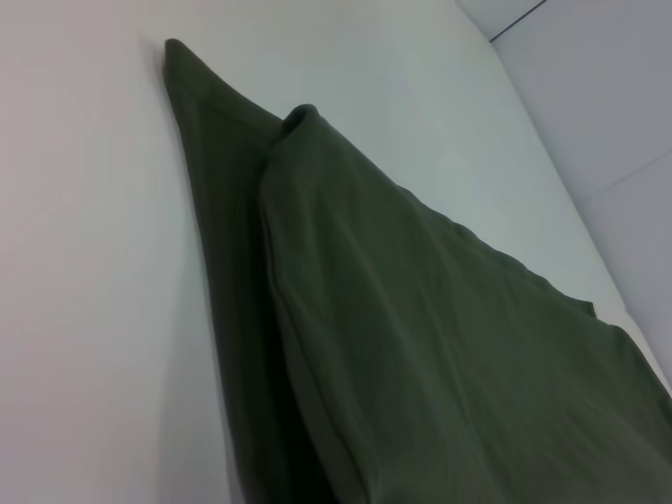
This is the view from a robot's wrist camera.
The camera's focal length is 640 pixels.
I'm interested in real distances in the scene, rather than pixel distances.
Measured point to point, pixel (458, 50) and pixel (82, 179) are 78.4 centimeters apart.
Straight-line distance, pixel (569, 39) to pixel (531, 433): 93.8 centimeters.
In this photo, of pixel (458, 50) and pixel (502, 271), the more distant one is pixel (458, 50).
